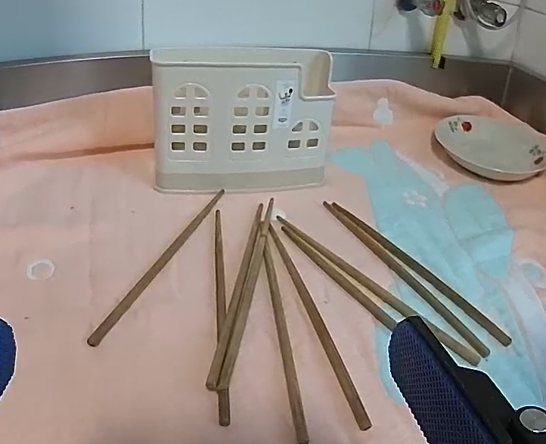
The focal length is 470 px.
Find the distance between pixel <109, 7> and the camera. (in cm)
approx. 50.1 centimeters
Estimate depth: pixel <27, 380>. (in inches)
approx. 10.5 inches
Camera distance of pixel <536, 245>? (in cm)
approx. 46.2 centimeters
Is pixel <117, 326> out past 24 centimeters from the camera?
yes
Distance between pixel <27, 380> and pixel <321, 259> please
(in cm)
approx. 26.1 centimeters
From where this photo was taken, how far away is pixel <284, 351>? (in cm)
approx. 32.2 centimeters
